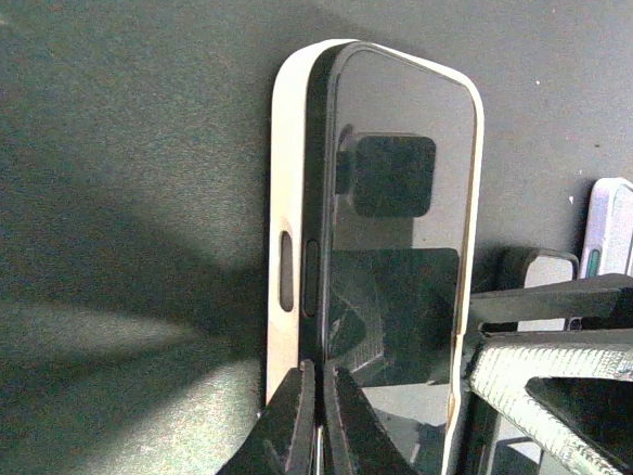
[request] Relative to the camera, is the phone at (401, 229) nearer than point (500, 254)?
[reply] Yes.
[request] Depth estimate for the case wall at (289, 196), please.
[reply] It's 91 mm away.
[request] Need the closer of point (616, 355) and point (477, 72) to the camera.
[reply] Point (616, 355) is nearer.
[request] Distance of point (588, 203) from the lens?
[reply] That's 251 mm.
